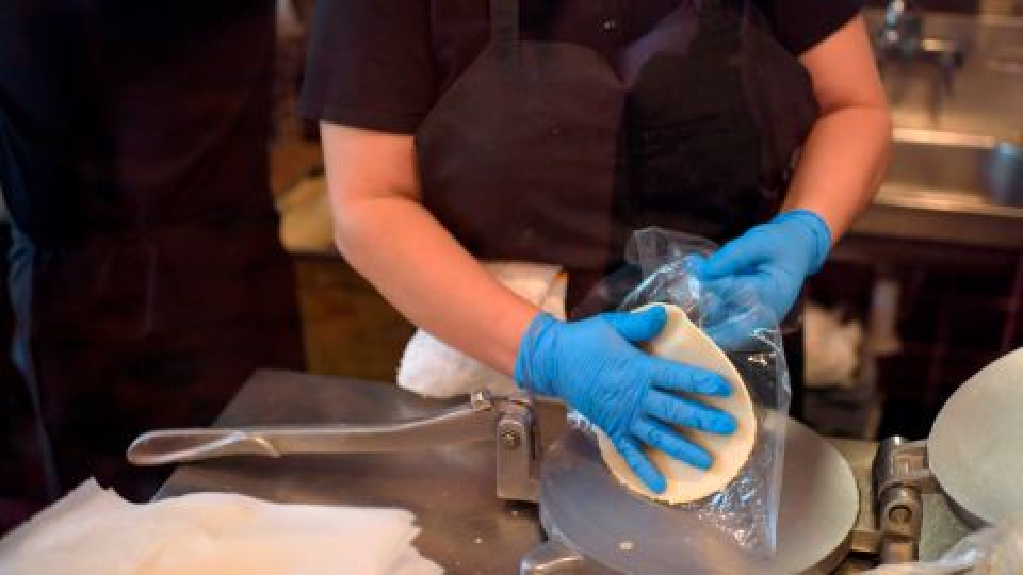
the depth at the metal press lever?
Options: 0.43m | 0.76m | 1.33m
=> 1.33m
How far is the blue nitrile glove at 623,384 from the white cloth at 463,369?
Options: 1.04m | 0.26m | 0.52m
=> 0.26m
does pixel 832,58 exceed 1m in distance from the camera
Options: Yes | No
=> Yes
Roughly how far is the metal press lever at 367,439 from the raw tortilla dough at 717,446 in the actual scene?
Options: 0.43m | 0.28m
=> 0.28m
